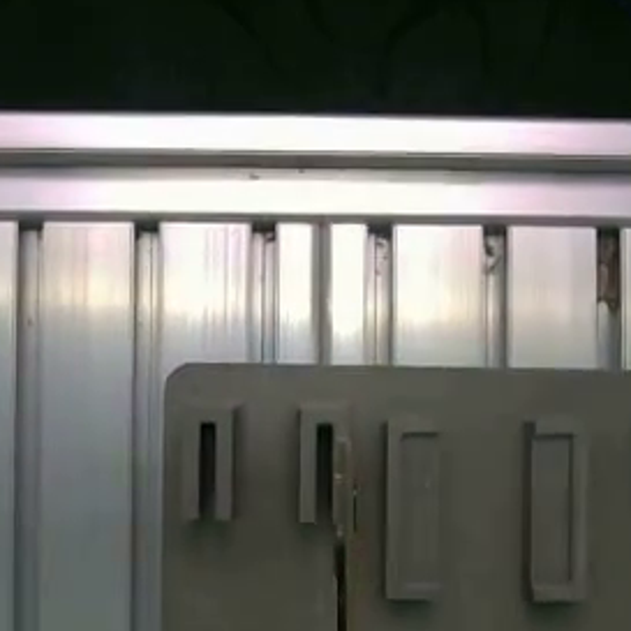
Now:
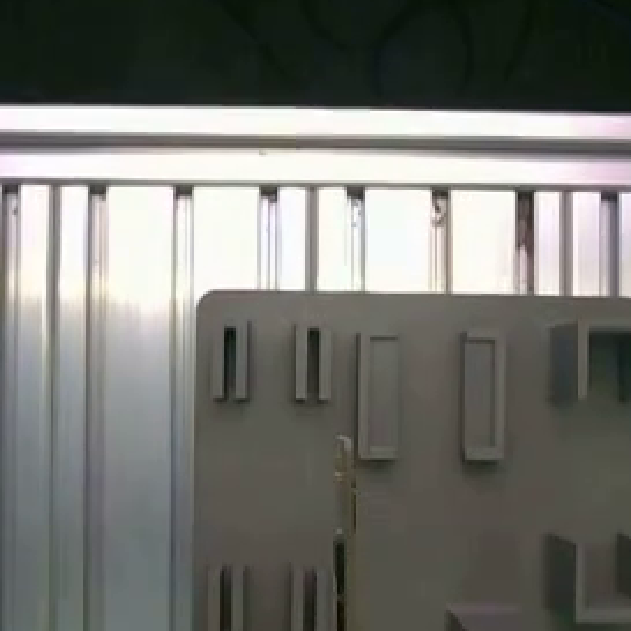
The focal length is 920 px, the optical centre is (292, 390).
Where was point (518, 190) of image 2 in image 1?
[600, 227]
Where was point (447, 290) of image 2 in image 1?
[504, 361]
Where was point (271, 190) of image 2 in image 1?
[267, 226]
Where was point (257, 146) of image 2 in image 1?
[247, 167]
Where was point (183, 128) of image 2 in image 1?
[147, 142]
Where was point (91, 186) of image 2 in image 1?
[21, 220]
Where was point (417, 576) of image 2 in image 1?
out of view
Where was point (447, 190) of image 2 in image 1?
[504, 226]
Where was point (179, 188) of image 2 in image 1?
[141, 223]
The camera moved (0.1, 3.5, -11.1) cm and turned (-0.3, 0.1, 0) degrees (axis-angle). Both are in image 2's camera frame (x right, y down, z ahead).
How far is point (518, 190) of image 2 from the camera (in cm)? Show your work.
In image 1: (600, 227)
Lens distortion: small
Corrected for the turn = (600, 227) rotated by (0.3, -0.1, 0) degrees = (599, 222)
Shift in x = 599 − 518 = 81 px
Pixels from centre = 599 − 292 = 307 px
Depth = (focal length × move right − pixels from centre × move ahead) / shift = (920 × 0.1 − 307 × (-11.1)) / 81 = (92 − (-3407.7)) / 81 = 3499.7 / 81 = 43.2 cm
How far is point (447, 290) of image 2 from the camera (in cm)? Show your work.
In image 1: (504, 361)
Lens distortion: small
Corrected for the turn = (504, 361) rotated by (0.3, -0.1, 0) degrees = (502, 356)
Shift in y = 356 − 290 = 66 px
Pixels from centre = 356 − 390 = -34 px
Depth = (focal length × move down − pixels from centre × move ahead) / shift = (920 × 3.5 − (-34) × (-11.1)) / 66 = (3220 − 377.4) / 66 = 2842.6 / 66 = 43.1 cm
